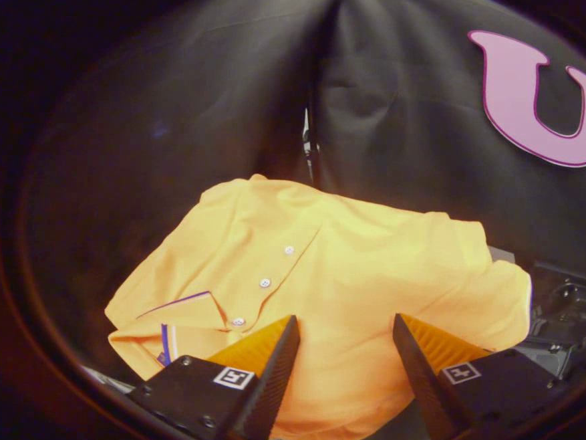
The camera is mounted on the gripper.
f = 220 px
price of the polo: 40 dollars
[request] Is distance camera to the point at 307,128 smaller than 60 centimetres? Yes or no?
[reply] Yes
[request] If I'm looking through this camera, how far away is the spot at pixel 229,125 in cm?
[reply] The spot at pixel 229,125 sits about 40 centimetres away.
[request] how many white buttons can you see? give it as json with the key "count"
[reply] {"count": 3}
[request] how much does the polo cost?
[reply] the polo costs 40 dollars.
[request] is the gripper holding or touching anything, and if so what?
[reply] nothing gripped between its open jaws
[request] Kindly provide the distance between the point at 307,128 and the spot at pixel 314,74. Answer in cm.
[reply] Estimated: 16 centimetres.
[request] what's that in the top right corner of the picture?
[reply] a pink letter u shape
